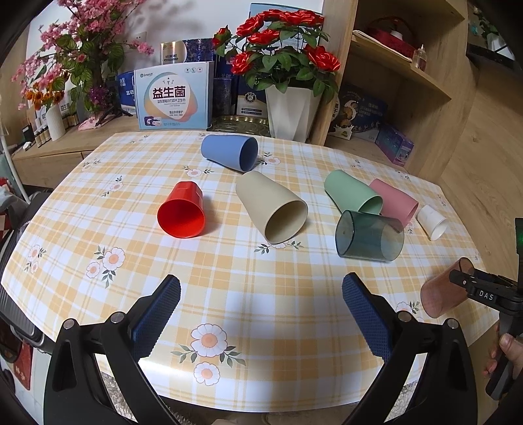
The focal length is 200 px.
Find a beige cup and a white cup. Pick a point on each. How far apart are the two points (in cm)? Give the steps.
Beige cup: pixel (287, 216), depth ≈ 29.4 cm
White cup: pixel (431, 220), depth ≈ 31.8 cm
Difference in the image plane ≈ 33.0 cm
Depth difference = 31.8 - 29.4 = 2.4 cm
Straight-line distance = √(difference in the image plane² + depth difference²) = √(33.0² + 2.4²) = 33.1 cm
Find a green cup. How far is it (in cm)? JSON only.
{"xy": [351, 194], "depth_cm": 30.2}
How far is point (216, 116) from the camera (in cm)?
69.3
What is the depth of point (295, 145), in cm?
52.2
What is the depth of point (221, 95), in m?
0.640
